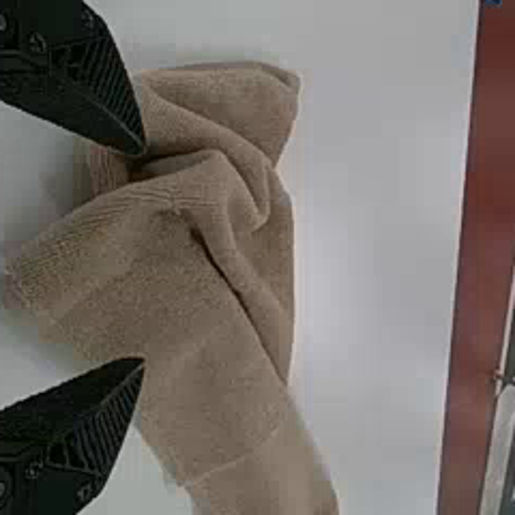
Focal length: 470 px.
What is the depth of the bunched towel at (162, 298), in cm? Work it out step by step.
Physical span: about 16.8 cm
Endpoints: (32, 311), (293, 286)
Span in the image = sqrt((293 - 32)^2 + (311 - 286)^2) = 262 px
Depth = focal length * physical span / span in the image = 470 * 16.8 / 262 = 30.1 cm
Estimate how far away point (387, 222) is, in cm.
47.8
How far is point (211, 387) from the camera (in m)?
0.33
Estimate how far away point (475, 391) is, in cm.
327.8
